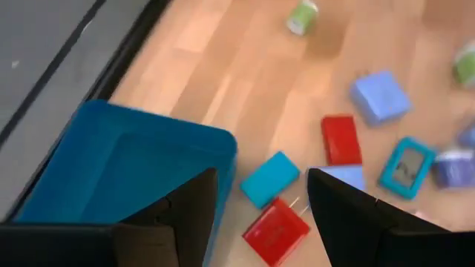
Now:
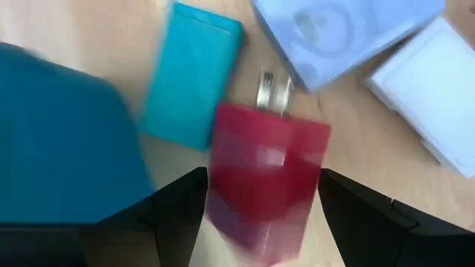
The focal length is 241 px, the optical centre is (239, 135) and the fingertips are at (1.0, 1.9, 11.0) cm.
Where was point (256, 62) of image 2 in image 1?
[297, 189]
